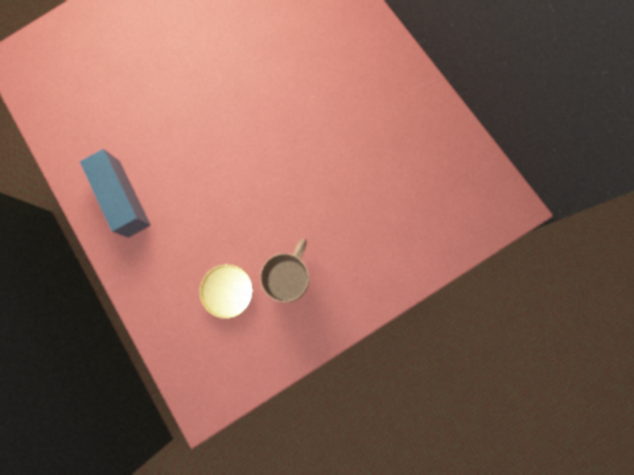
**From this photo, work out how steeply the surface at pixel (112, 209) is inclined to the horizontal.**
About 0 deg

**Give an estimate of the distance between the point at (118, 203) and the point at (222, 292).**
About 0.24 m

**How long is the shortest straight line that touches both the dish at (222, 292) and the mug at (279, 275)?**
About 0.03 m

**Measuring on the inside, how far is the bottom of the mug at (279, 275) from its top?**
About 0.08 m

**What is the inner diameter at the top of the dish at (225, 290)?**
About 0.09 m

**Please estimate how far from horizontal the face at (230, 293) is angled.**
About 0 deg

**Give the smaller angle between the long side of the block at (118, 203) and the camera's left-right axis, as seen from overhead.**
About 61 deg

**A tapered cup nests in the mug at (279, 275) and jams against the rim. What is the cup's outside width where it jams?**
About 0.07 m

